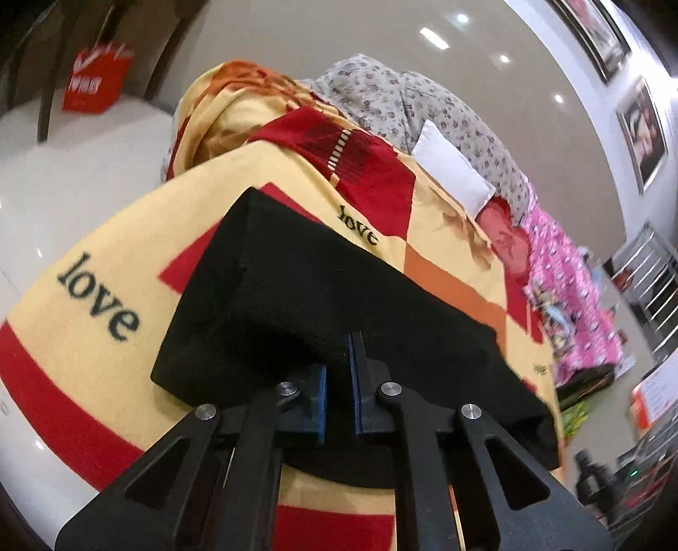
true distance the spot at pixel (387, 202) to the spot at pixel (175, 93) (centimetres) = 157
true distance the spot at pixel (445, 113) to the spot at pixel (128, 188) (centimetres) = 126
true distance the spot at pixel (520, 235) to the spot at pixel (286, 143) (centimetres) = 119
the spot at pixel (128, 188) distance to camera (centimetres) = 70
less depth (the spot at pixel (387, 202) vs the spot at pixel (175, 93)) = spot at pixel (387, 202)
